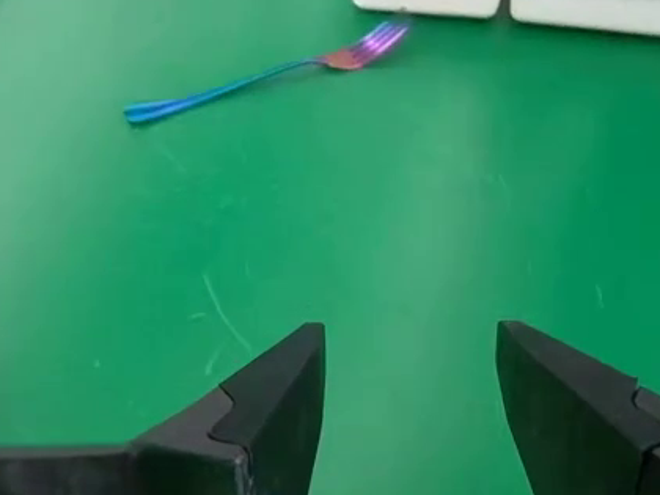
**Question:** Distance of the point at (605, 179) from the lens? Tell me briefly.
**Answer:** 27.7cm, roughly.

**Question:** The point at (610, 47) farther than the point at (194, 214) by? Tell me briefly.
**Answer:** Approximately 5.1cm.

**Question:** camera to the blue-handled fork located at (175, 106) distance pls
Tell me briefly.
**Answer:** Depth: 35.2cm.

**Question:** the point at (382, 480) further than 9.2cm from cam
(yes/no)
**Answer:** yes

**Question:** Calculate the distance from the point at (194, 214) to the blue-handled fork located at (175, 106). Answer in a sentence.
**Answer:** My estimate is 9.9cm.

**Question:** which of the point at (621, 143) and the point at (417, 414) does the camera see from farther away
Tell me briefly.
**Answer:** Farther: the point at (621, 143)

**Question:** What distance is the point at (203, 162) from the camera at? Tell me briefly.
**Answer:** 31.9cm.

